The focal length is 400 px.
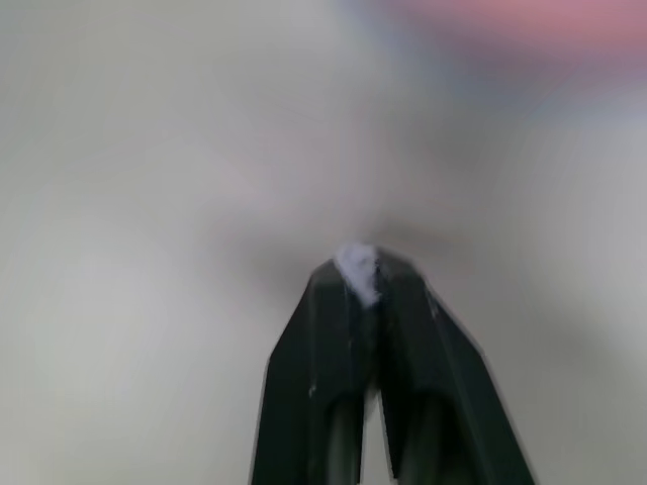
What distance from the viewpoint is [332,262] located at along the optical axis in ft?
0.276

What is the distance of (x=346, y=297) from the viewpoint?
72mm

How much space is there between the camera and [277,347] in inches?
2.67

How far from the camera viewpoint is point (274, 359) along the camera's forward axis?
0.066 m
